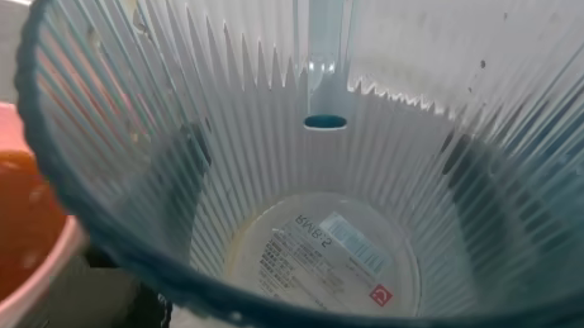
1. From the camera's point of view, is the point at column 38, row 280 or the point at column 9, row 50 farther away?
Probably the point at column 9, row 50.
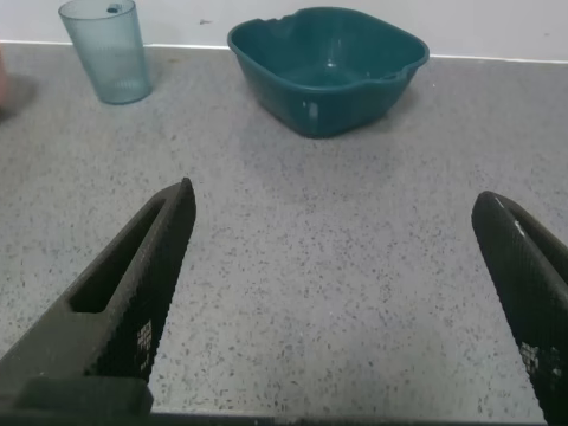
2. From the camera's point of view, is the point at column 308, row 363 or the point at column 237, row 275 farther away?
Probably the point at column 237, row 275.
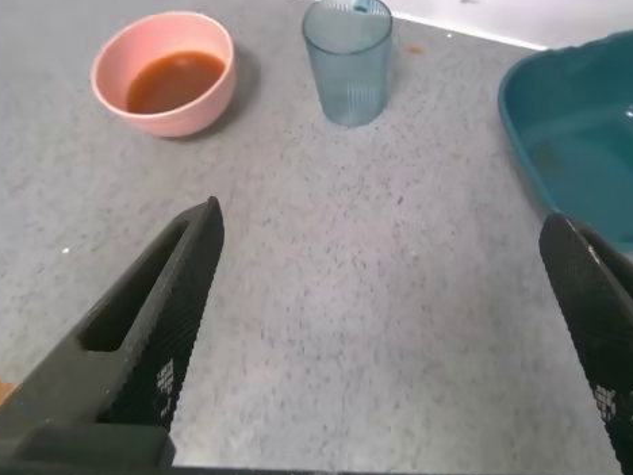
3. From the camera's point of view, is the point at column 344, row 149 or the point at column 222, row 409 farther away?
Probably the point at column 344, row 149.
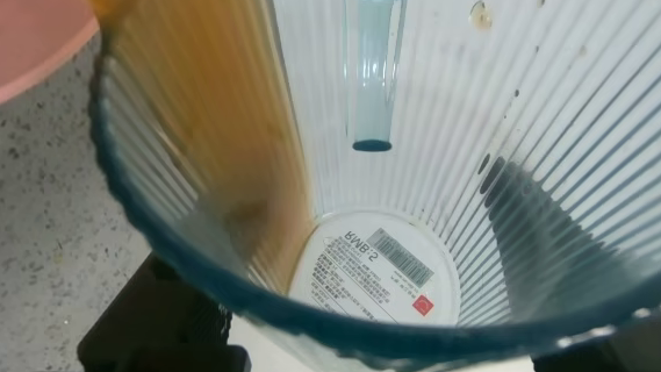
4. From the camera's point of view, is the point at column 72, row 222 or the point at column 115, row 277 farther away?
Probably the point at column 115, row 277.
